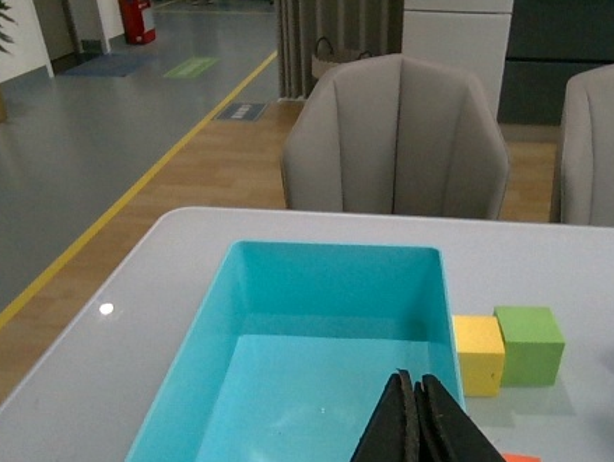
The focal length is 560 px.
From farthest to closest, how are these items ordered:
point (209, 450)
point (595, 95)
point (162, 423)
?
point (595, 95)
point (209, 450)
point (162, 423)

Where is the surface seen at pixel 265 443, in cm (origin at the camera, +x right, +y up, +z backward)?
(-3.9, -20.1, -51.9)

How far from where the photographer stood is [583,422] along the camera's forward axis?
51.5 cm

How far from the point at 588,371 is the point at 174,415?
0.433m

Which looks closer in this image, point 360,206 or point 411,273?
point 411,273

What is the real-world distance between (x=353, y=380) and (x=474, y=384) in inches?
5.06

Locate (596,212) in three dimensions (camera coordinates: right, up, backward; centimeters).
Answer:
(52.6, 3.5, -97.3)

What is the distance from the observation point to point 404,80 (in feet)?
3.271

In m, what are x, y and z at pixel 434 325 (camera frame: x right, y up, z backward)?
(0.136, -0.101, -0.582)

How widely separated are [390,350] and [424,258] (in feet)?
0.368

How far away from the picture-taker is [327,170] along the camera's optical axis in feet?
3.344

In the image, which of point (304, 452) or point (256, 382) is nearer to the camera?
point (304, 452)

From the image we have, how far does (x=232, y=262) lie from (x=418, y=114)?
20.41 inches

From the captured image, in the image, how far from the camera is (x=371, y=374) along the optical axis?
592mm

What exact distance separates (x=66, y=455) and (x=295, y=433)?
214 millimetres

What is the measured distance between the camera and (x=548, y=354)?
1.755ft

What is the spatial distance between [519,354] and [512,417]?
63mm

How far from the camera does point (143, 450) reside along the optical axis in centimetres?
39.7

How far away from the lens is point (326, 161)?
3.329ft

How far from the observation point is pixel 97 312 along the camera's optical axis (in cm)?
73.2

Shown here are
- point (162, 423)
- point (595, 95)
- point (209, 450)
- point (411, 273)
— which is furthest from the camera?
point (595, 95)

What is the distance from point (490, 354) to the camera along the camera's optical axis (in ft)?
1.715
